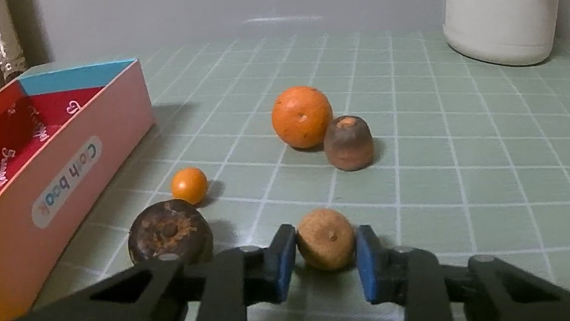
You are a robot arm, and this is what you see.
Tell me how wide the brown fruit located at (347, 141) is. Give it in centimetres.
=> 2.9 centimetres
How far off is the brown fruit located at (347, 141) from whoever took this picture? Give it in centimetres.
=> Close to 21.5 centimetres.
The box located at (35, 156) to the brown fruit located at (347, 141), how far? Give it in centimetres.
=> They're about 17.9 centimetres apart.
